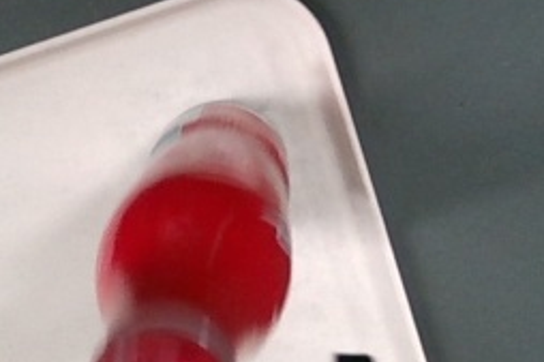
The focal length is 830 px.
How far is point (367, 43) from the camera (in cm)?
31.0
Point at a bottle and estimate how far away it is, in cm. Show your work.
Position in the image: (195, 243)
Edges: (97, 285), (280, 307)
Apparent size = √((280 − 97)² + (307 − 285)²) = 184 px
Actual size ≈ 4.4 cm
Depth = focal length × actual size / apparent size = 830 × 4.4 / 184 = 19.8 cm
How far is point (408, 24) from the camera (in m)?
0.31
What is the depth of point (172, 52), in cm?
31.4
